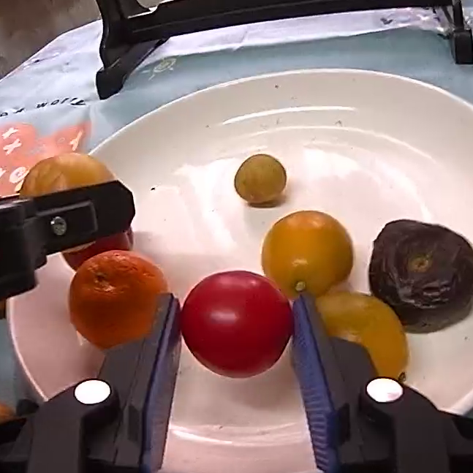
[request] In a depth map coloured red for near and blue for far, would the red tomato at 235,317 be redder than the orange at 113,291?
[reply] yes
[request] Which side of the dark wrinkled fruit at 426,271, left or right from the camera's view, can a gripper come in from sideways with no risk of bumping the red tomato at 235,317?
[reply] right
[request] For a vector drawn from the dark wrinkled fruit at 426,271 to the orange at 113,291 in image coordinates, does its horizontal component point right or left?
[reply] left
[request] If a printed copy of the photo were rotated by 180 degrees twice, where would the orange at 113,291 be, right or left?
[reply] left
